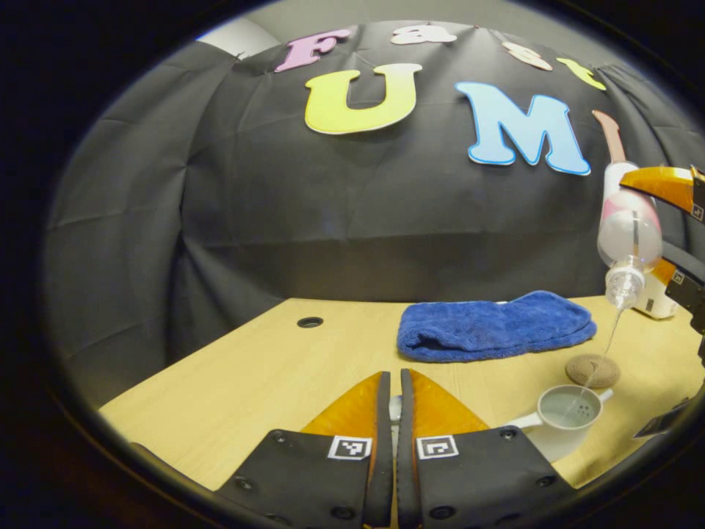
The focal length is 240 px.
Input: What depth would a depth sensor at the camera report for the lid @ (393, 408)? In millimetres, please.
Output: 94mm
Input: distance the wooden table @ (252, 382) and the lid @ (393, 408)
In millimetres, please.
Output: 266mm
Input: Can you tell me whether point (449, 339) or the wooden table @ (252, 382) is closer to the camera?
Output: the wooden table @ (252, 382)
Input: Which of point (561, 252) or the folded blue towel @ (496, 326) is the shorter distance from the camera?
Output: the folded blue towel @ (496, 326)
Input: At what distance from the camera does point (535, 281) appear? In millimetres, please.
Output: 476mm
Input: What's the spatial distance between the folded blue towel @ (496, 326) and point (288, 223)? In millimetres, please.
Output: 553mm
